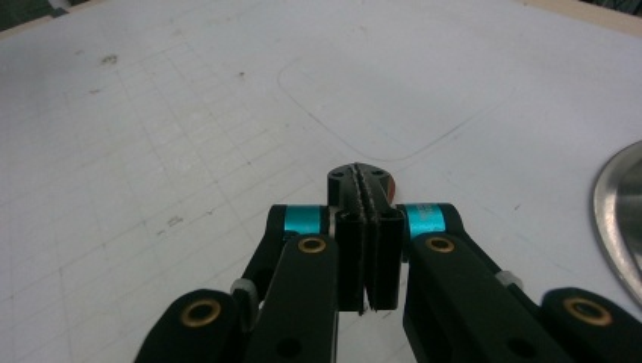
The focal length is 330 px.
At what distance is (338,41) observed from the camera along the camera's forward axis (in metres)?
0.29

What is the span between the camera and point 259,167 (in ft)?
0.68

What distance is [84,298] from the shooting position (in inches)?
6.43

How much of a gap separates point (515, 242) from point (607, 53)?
18.4cm

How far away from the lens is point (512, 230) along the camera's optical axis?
0.514 feet

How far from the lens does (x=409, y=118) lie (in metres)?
0.22

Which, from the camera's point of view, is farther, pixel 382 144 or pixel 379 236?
pixel 382 144

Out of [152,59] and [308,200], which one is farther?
[152,59]

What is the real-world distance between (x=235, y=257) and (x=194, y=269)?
0.070 ft

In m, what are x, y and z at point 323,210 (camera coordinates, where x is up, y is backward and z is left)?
(-0.007, -0.085, -0.001)

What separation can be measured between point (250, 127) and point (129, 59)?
188 mm

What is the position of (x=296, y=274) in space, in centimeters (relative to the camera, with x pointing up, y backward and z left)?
(-1.7, -6.1, 0.4)

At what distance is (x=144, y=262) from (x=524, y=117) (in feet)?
0.78

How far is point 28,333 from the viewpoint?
156 millimetres

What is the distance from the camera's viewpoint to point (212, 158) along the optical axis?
8.54 inches

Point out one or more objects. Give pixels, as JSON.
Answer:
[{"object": "spoon", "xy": [392, 188]}]

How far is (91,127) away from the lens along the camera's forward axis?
258mm

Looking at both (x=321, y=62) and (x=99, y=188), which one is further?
(x=321, y=62)
